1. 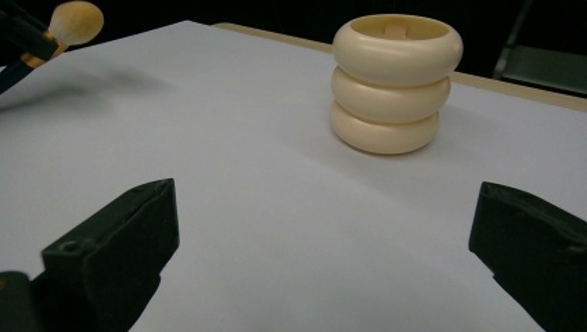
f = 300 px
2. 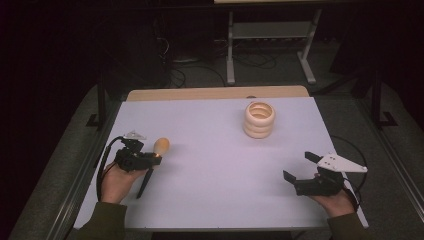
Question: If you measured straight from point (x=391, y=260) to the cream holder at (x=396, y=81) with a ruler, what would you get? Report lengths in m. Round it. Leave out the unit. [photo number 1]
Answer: 0.13

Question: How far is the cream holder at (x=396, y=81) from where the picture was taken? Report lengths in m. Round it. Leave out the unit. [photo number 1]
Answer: 0.22

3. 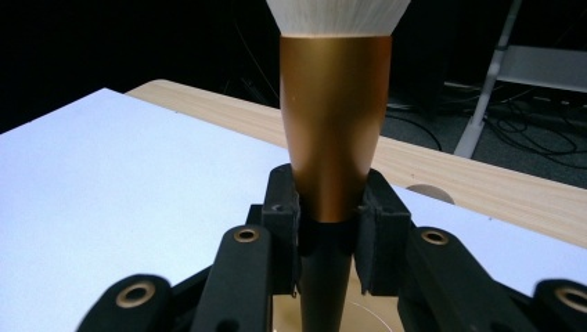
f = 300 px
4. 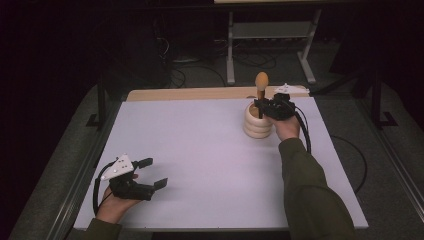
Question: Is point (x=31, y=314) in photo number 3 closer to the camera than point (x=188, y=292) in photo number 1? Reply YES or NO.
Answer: NO.

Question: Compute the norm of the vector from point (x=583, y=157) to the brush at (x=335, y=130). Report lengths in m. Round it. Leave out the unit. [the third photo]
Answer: 1.73

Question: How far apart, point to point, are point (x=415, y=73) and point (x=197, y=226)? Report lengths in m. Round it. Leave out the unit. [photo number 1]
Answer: 0.19

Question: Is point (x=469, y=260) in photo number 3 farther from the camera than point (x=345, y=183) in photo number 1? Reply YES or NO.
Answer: NO.

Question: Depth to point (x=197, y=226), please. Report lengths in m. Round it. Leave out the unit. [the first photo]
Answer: 0.22

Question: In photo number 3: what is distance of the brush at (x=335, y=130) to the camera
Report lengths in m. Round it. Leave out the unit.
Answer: 0.07

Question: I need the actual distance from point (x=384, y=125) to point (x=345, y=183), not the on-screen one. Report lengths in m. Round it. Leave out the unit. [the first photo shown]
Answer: 0.06

